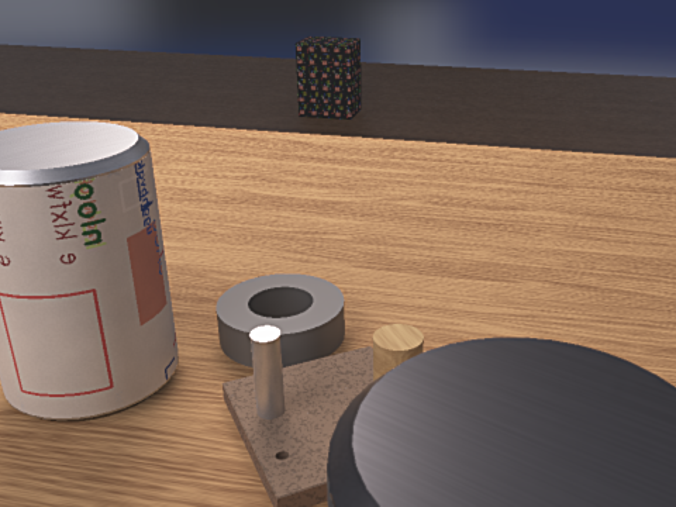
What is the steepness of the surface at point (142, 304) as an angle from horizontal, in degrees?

About 90 deg.

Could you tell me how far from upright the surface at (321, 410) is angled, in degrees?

About 90 deg.

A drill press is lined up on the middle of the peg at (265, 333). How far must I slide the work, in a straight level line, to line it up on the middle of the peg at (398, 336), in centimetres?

About 5.3 cm.

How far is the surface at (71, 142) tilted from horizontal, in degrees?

About 0 deg.

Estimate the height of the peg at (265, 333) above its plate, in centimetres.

About 3.7 cm.

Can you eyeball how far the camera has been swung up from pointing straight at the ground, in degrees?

About 65 deg.

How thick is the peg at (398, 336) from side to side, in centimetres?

About 1.9 cm.

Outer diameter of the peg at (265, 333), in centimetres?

About 1.1 cm.

